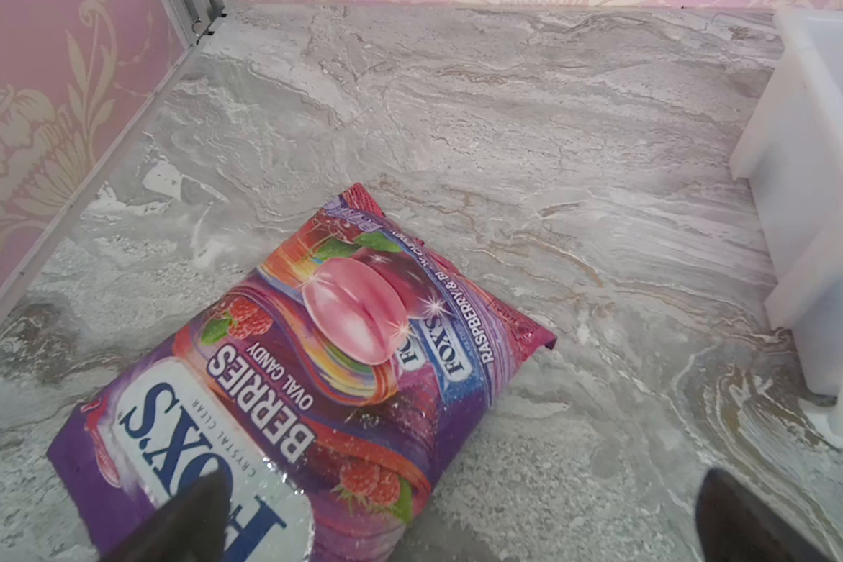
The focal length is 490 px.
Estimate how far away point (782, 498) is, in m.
0.180
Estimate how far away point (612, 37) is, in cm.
37.8
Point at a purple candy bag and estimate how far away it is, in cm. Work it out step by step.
Pixel: (300, 380)
Edge pixels: (167, 337), (410, 523)
Size in pixels = sqrt((410 - 167)**2 + (523 - 337)**2) = 306 px
Actual size ~ 11.9 cm
Depth = focal length * actual size / size in pixels = 490 * 11.9 / 306 = 19.1 cm
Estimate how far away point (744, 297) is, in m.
0.233
